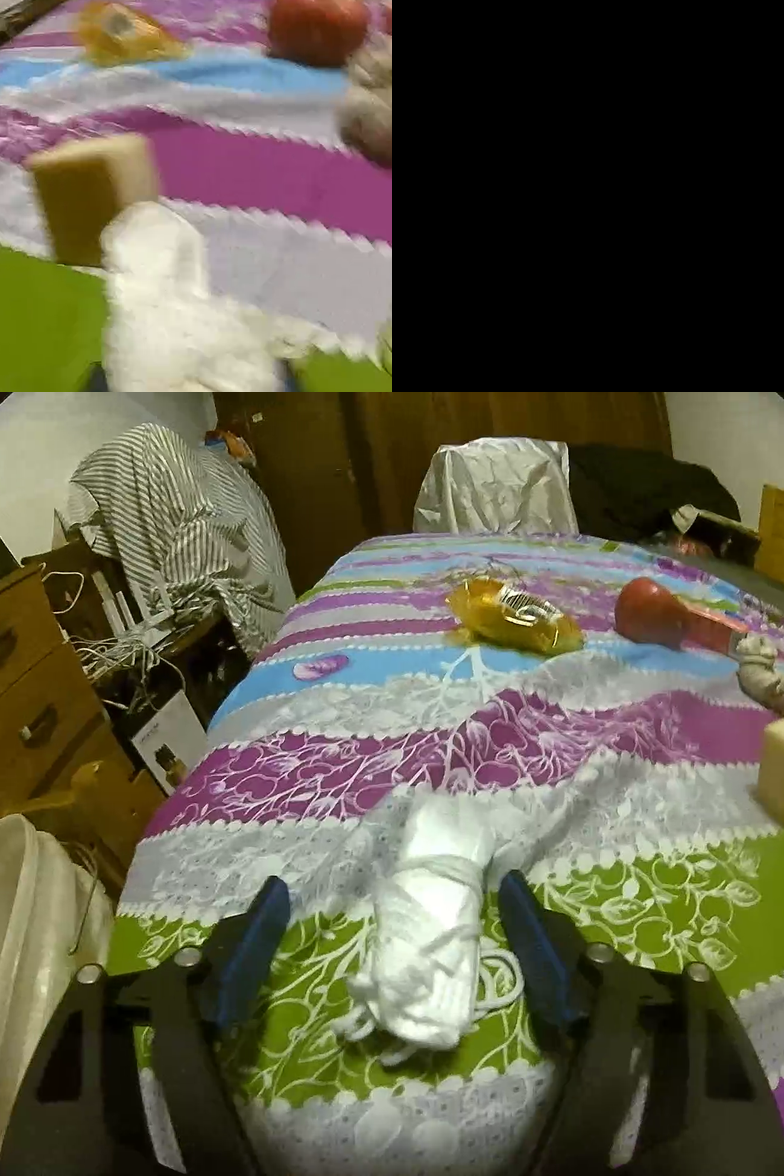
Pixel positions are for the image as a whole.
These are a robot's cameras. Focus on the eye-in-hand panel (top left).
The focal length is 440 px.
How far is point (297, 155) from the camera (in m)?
0.199
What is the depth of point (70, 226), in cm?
15.9
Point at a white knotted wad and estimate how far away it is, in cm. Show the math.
Pixel: (186, 365)
Edge pixels: (103, 356), (270, 351)
Size in the image = sqrt((270 - 103)^2 + (356 - 351)^2) = 167 px
True size ≈ 4.2 cm
Depth = focal length * true size / size in the image = 440 * 4.2 / 167 = 11.1 cm
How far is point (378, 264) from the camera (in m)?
0.148
